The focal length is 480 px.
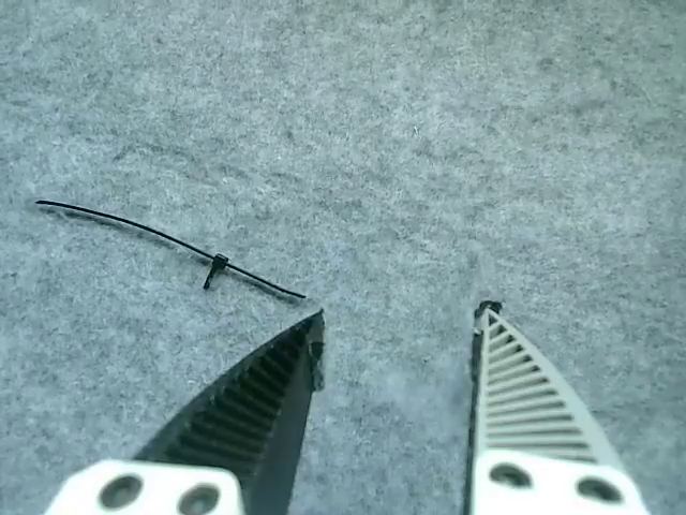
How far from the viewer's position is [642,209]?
187mm

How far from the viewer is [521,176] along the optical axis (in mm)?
191

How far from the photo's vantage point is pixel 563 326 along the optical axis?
0.580 ft

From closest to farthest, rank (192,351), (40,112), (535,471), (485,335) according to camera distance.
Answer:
(535,471)
(485,335)
(192,351)
(40,112)

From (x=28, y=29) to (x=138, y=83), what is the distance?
59 millimetres

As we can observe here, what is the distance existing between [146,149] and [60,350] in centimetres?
8.2

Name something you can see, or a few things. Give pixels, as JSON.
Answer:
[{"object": "black cable tie", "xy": [214, 262]}]

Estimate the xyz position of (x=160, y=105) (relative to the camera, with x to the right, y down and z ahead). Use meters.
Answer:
(-0.075, -0.062, 0.199)

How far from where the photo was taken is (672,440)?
0.167 metres

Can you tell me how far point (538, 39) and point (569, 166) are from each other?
59 mm

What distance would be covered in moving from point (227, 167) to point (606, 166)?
14.9 centimetres

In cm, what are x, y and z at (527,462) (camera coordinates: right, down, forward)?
(2.9, 3.2, 7.6)

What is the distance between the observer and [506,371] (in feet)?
0.343

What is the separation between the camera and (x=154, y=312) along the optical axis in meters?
0.179

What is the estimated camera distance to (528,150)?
0.193 meters

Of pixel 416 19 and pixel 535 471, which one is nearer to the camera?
pixel 535 471

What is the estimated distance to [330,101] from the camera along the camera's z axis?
0.199 metres

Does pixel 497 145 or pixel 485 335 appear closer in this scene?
pixel 485 335
